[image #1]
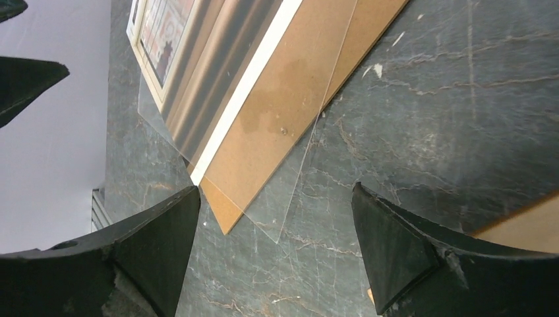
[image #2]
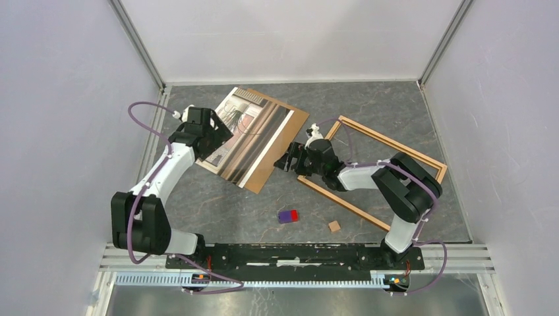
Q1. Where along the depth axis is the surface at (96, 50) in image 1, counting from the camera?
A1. around 53.7 centimetres

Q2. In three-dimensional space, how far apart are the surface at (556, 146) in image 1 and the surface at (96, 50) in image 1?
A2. around 65.6 centimetres

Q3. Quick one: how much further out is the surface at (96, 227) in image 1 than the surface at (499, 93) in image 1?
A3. around 49.6 centimetres

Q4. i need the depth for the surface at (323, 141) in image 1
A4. around 18.2 centimetres

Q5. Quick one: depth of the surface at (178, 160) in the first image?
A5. around 32.8 centimetres

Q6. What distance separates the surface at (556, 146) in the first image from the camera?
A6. around 10.6 centimetres

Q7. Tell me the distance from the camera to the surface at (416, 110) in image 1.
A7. around 14.1 centimetres

